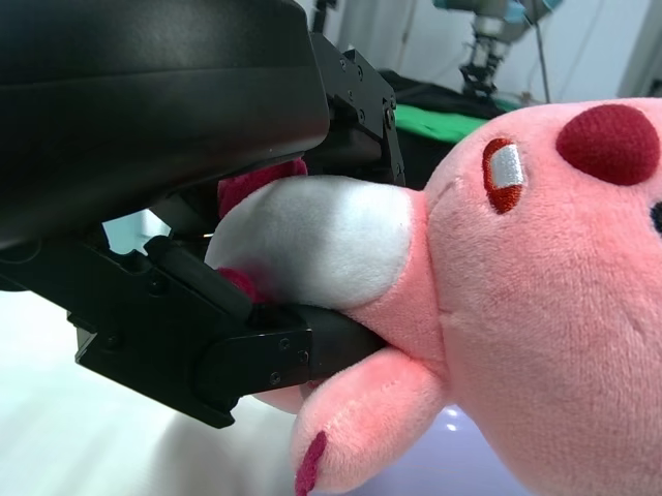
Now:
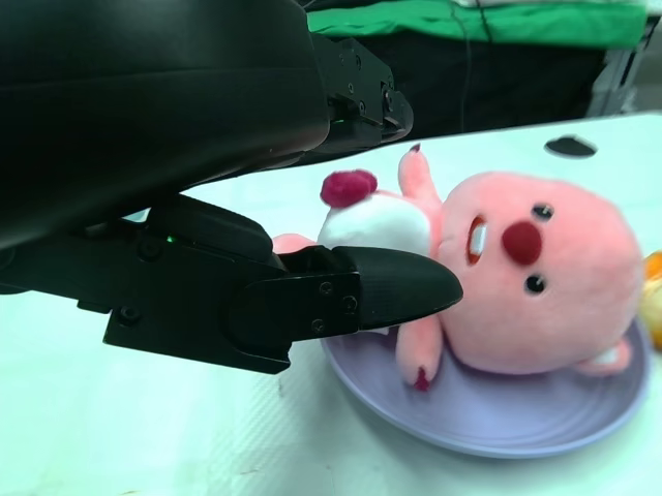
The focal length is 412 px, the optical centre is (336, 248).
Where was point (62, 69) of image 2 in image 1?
on the gripper
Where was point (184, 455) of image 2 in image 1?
out of view
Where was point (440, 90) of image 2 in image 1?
hidden
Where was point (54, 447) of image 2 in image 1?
out of view
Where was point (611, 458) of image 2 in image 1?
out of view
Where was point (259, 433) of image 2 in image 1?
out of view
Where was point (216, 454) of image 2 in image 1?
out of view
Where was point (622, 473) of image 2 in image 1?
out of view
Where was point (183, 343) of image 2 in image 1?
on the gripper
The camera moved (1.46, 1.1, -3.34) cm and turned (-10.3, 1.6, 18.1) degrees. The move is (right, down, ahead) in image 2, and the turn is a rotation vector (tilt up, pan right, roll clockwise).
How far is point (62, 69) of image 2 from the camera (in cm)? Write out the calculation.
Match in image 1: it moves with the camera, so can't triangulate
Depth by eye ~ 5.5 cm
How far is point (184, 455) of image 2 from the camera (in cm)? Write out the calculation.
Match in image 1: out of view, so can't triangulate
Depth by eye ~ 23.3 cm
